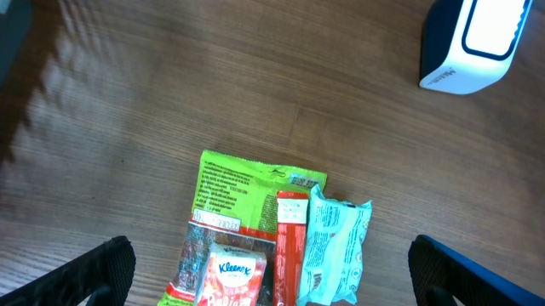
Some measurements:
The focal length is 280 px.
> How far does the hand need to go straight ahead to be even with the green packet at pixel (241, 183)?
Approximately 6.8in.
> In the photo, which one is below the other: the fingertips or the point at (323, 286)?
The point at (323, 286).
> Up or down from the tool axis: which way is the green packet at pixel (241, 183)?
Down.
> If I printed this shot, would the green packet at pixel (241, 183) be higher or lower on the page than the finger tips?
Higher.
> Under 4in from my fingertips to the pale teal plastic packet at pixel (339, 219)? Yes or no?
No.
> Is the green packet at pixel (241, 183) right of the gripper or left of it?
Left.
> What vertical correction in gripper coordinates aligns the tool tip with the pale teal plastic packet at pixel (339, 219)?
Down by 4.6in.
